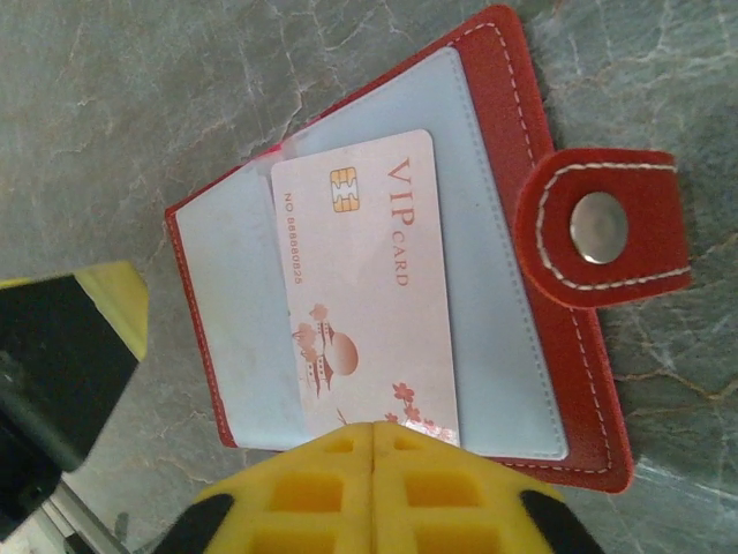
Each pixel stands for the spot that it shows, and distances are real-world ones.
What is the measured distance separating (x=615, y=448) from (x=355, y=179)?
90 millimetres

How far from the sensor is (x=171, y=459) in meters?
0.249

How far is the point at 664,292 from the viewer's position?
7.9 cm

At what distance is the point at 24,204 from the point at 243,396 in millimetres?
285

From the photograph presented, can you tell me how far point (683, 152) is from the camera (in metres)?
0.080

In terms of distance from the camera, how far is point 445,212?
0.110 metres

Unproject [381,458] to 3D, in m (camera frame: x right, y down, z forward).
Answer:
(0.001, 0.030, 0.073)

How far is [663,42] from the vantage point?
0.079 metres

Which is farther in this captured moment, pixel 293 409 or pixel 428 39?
pixel 293 409

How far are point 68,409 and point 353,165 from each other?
108 millimetres

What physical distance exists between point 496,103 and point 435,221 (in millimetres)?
30

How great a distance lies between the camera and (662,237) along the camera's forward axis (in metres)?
0.076

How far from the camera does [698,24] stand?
76mm

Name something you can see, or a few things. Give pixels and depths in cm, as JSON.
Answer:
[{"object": "pink VIP card", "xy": [363, 300], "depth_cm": 13.0}]

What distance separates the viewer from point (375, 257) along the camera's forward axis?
0.410 feet

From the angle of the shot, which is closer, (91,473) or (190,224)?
(190,224)

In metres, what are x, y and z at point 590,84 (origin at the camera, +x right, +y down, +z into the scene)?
(0.043, -0.037, 0.088)
